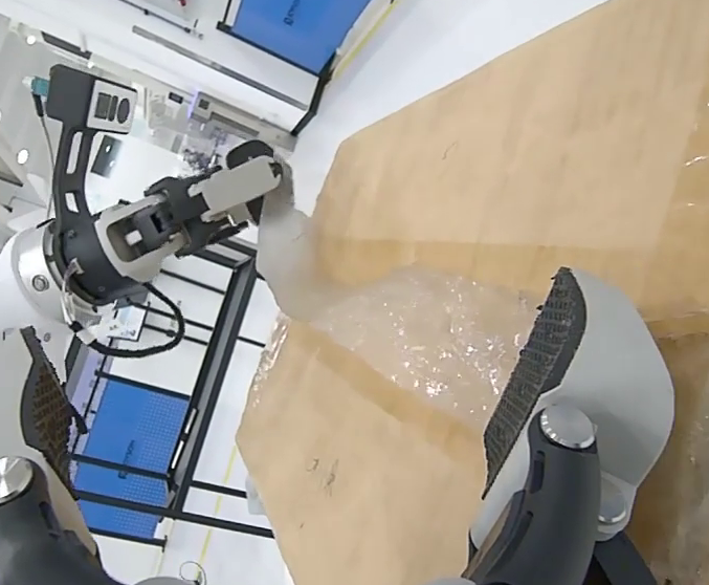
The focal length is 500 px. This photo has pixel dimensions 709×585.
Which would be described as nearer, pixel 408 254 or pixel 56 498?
pixel 56 498

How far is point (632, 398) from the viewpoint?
83 mm

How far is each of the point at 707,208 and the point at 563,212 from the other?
0.142 ft

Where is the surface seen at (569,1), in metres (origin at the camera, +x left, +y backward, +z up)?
(-0.712, -1.683, 0.976)

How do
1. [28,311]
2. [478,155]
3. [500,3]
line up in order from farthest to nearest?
[500,3] → [28,311] → [478,155]

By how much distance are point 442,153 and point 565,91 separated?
72 millimetres

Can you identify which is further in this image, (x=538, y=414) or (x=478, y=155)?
(x=478, y=155)

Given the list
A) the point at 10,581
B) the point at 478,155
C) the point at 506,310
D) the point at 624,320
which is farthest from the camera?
the point at 478,155

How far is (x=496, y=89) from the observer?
0.659 ft

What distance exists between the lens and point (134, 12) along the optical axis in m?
3.747

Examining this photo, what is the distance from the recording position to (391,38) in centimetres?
347.5

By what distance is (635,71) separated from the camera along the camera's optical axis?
138 millimetres

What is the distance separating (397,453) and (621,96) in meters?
0.141

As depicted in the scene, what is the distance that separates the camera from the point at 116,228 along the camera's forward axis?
29.9 centimetres

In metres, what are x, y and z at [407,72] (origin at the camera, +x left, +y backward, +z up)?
(-0.278, -2.949, 1.271)

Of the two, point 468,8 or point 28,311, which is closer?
point 28,311

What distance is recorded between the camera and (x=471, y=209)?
196 millimetres

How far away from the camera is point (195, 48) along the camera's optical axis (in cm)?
401.3

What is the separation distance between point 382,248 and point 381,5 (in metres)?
4.279

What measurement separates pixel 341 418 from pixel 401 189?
11.8 centimetres

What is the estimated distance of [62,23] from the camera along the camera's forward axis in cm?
361.6

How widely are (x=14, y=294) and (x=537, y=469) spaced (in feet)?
1.095

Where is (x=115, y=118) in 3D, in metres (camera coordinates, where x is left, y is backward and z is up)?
(0.160, -0.326, 0.113)
